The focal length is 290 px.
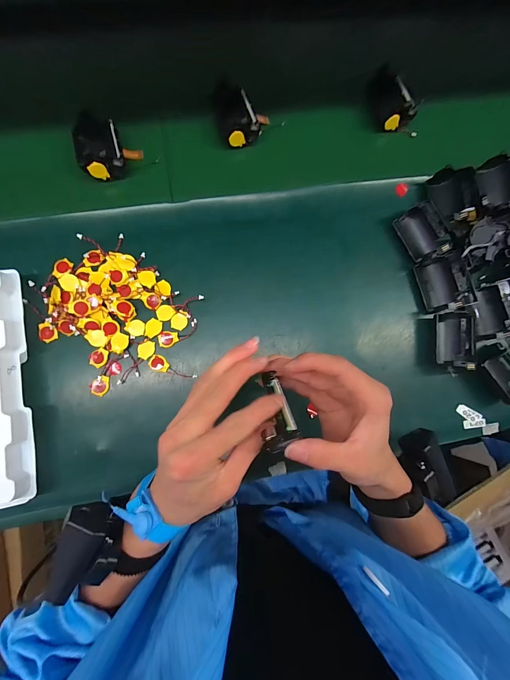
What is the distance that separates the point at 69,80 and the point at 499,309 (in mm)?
1220

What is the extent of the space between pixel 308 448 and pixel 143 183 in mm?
396

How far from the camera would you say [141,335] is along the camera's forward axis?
359 millimetres

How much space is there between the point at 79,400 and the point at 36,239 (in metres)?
0.201

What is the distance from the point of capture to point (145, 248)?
1.224 ft

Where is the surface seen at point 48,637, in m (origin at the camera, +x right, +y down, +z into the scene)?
(-0.168, 0.242, 0.238)

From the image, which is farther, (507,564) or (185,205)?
(507,564)

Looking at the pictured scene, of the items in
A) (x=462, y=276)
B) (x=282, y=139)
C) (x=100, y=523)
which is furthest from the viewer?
(x=282, y=139)

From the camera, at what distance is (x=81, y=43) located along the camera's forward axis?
0.819 meters

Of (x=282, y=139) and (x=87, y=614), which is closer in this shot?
(x=87, y=614)

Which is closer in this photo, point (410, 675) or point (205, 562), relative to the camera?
point (410, 675)

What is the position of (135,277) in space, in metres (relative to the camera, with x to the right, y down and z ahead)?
(-0.147, -0.077, 0.360)

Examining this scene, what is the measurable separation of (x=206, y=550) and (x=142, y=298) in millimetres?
272

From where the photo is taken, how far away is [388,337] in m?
0.387

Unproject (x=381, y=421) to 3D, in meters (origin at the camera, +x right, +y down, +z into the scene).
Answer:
(0.106, 0.068, 0.245)

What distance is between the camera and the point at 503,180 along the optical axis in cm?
39.5

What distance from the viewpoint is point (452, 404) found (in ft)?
1.260

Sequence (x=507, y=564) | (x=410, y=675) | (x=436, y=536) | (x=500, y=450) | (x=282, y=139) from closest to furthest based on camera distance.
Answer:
(x=410, y=675) < (x=436, y=536) < (x=282, y=139) < (x=500, y=450) < (x=507, y=564)

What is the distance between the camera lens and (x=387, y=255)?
1.308 ft

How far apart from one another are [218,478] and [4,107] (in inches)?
45.09

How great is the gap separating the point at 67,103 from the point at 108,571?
120.1 centimetres

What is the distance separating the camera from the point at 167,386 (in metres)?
0.360

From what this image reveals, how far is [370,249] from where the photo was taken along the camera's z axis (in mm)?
399
